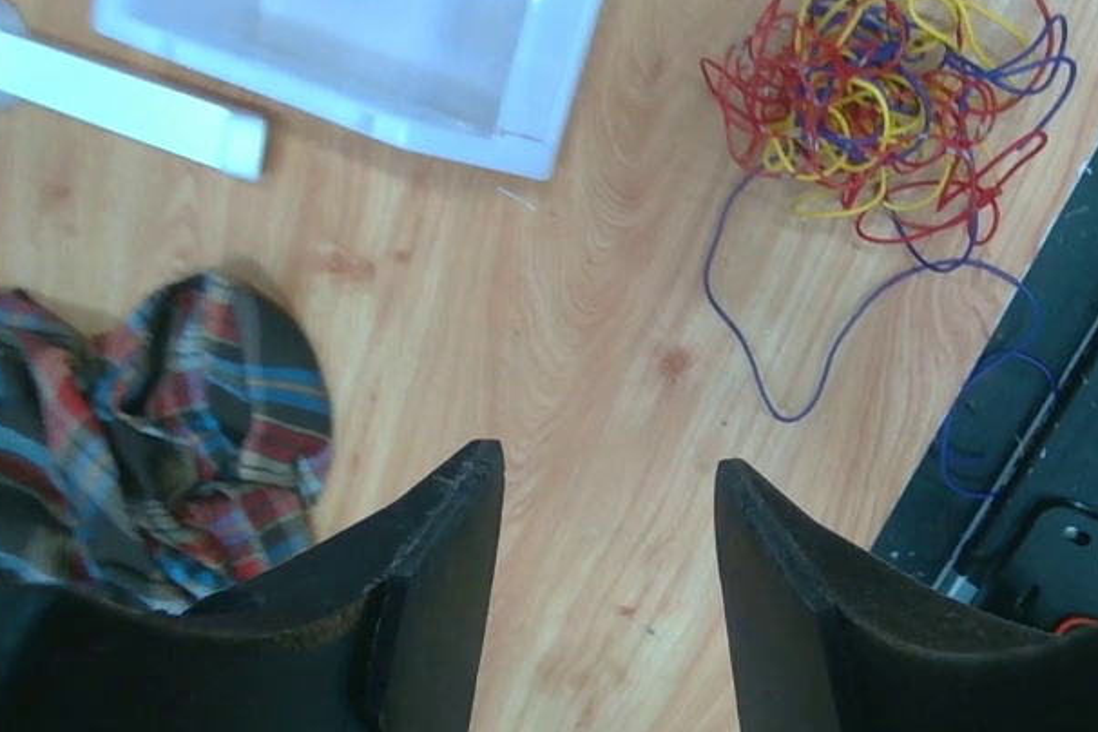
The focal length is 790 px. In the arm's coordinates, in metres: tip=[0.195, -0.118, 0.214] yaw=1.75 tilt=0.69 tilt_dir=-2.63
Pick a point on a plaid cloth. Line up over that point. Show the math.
Plaid cloth: pixel (49, 457)
Spot straight below the gripper: (736, 306)
Error right in the image ≈ -0.332 m
Error up in the image ≈ -0.086 m
Image right, in the arm's axes = (cos(yaw), sin(yaw)) = (cos(1.75), sin(1.75)) = (-0.178, 0.984)
Image up, in the arm's axes = (-sin(yaw), cos(yaw)) = (-0.984, -0.178)
Move = error right × image right + error up × image up = -0.332 × (-0.178, 0.984) + (-0.086) × (-0.984, -0.178) = (0.144, -0.311) m
New position = tip + move = (0.195, -0.118) + (0.144, -0.311) = (0.339, -0.429) m
Distance to move = √(0.144² + (-0.311)²) = 0.343 m
Lined up to begin with (within 0.02 m)? 0.343 ≥ 0.02, so no
